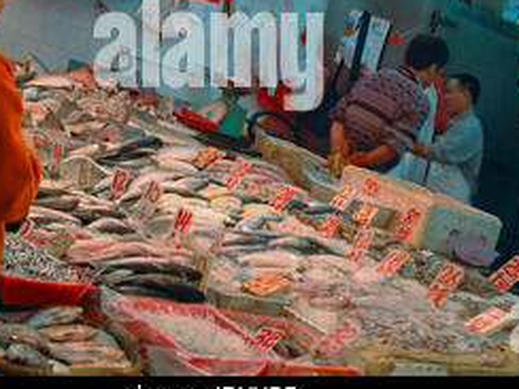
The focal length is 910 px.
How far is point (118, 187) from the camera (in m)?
4.72
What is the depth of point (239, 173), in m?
5.29
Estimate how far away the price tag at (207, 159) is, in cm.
559.0
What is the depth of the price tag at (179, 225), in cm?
412.1
